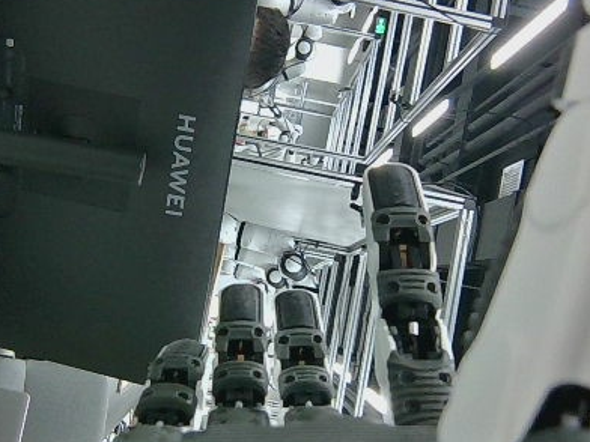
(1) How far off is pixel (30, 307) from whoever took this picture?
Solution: Looks like 77 cm.
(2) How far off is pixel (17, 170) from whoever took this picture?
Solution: Looks like 73 cm.
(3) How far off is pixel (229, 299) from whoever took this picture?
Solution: Looks like 24 cm.
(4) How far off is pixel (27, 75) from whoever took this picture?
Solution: Looks like 71 cm.
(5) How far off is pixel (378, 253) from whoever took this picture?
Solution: Looks like 20 cm.
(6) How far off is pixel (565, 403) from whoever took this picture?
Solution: Looks like 7 cm.
